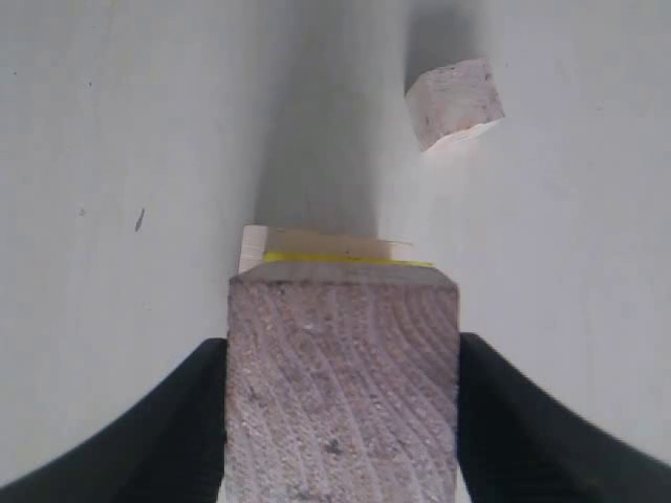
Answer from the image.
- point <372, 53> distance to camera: 0.343 metres
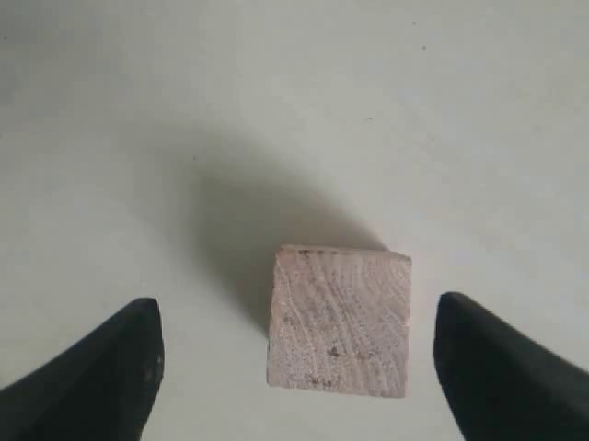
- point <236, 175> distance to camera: 0.228 metres
